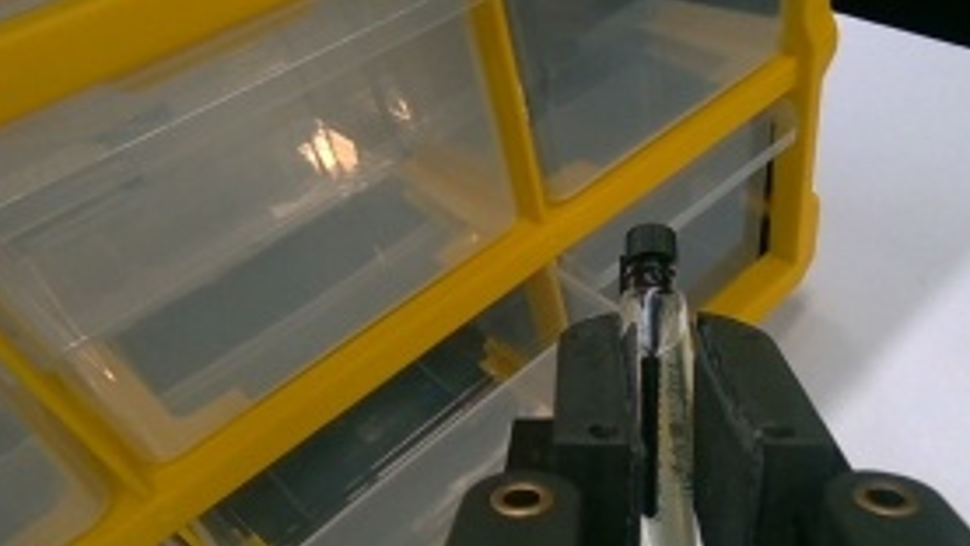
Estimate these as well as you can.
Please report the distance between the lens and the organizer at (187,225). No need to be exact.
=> 15 centimeters.
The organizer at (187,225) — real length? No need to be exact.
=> 11 centimeters.
